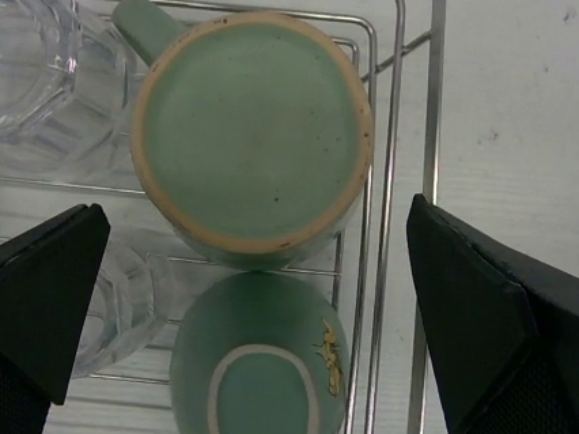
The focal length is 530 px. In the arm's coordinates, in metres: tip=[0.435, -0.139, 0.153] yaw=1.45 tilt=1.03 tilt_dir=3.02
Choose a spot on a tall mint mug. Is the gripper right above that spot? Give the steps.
Tall mint mug: pixel (253, 120)
Where the gripper would land: (250, 246)
Error right in the image ≈ 0.001 m
Error up in the image ≈ 0.036 m
Image right, in the arm's axes = (cos(yaw), sin(yaw)) = (cos(1.45), sin(1.45)) = (0.121, 0.993)
Image up, in the arm's axes = (-sin(yaw), cos(yaw)) = (-0.993, 0.121)
Move = error right × image right + error up × image up = 0.001 × (0.121, 0.993) + 0.036 × (-0.993, 0.121) = (-0.036, 0.005) m
New position = tip + move = (0.435, -0.139) + (-0.036, 0.005) = (0.399, -0.134) m
Length of the move = √((-0.036)² + 0.005²) = 0.036 m
Lined up (within 0.02 m)? 0.036 ≥ 0.02, so no
